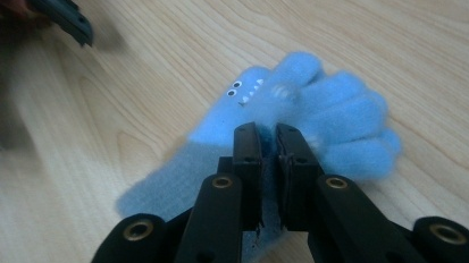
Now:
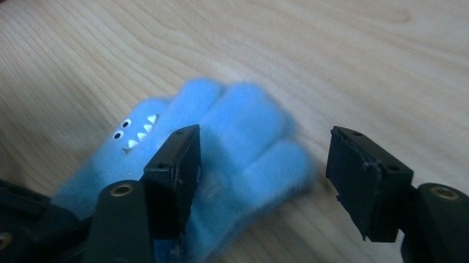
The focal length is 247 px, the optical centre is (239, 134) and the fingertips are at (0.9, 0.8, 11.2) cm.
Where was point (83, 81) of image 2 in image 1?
[179, 53]
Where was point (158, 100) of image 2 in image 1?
[260, 69]
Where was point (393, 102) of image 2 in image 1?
[466, 93]
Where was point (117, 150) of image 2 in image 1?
[234, 104]
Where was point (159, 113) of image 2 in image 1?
[264, 79]
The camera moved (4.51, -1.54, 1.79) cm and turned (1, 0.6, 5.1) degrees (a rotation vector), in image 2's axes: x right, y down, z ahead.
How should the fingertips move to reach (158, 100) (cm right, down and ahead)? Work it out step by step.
In image 1: (260, 69)
Lens distortion: small
Without the rotation = (260, 69) rotated by (-1, -0.6, -5.1) degrees = (252, 72)
Shift in x = 252 - 158 = 94 px
Pixels from centre = 252 - 239 = 13 px
Depth = (focal length × move right - pixels from centre × move ahead) / shift = (247 × 4.51 - 13 × 1.79) / 94 = (1113.97 - 23.27) / 94 = 1090.7 / 94 = 11.6 cm
Right of the camera = (x - centre x) × depth / focal length = (158 - 239) × 11.6 / 247 = -3.8 cm
Down from the camera = (y - centre y) × depth / focal length = (100 - 134) × 11.6 / 247 = -1.6 cm
From the fingertips = (right, down, depth) - fingertips = (-3.8, -1.6, 11.6) - (0.9, 0.8, 11.2) = (-4.7, -2.4, 0.4) cm
Between the fingers? no
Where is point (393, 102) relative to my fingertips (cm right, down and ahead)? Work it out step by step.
In image 1: (466, 93)
Lens distortion: small
Without the rotation = (466, 93) rotated by (-1, -0.6, -5.1) degrees = (456, 78)
Shift in x = 456 - 393 = 63 px
Pixels from centre = 456 - 239 = 217 px
Depth = (focal length × move right - pixels from centre × move ahead) / shift = (247 × 4.51 - 217 × 1.79) / 63 = (1113.97 - 388.43) / 63 = 725.54 / 63 = 11.5 cm
Right of the camera = (x - centre x) × depth / focal length = (393 - 239) × 11.5 / 247 = 7.2 cm
Down from the camera = (y - centre y) × depth / focal length = (102 - 134) × 11.5 / 247 = -1.5 cm
From the fingertips = (right, down, depth) - fingertips = (7.2, -1.5, 11.5) - (0.9, 0.8, 11.2) = (6.3, -2.3, 0.3) cm
Between the fingers? no
